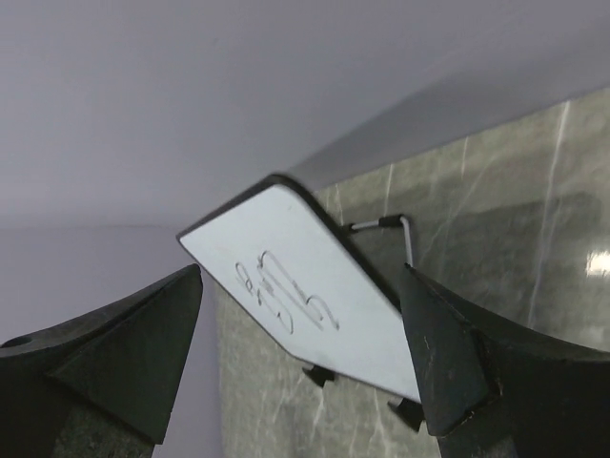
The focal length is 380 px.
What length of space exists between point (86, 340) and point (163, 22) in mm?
122

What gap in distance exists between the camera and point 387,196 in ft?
1.142

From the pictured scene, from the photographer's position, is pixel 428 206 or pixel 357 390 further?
pixel 357 390

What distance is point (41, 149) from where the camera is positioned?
0.293 m

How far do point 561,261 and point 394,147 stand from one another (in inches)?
5.57

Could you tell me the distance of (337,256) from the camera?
7.80 inches

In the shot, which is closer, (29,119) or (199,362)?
(29,119)

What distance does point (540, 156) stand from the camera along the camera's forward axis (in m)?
0.226

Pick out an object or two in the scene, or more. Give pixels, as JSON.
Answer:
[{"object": "wire stand leg", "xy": [407, 240]}]

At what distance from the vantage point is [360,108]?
0.226 m

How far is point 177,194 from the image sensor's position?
48.1 centimetres

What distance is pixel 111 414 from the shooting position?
3.45 inches

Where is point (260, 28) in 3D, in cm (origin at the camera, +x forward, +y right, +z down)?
(15.0, -2.1, -8.0)

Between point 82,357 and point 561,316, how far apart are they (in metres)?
0.241

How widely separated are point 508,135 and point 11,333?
0.885 meters

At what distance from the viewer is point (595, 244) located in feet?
0.662

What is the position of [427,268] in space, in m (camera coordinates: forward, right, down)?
(0.306, 0.094, 0.034)
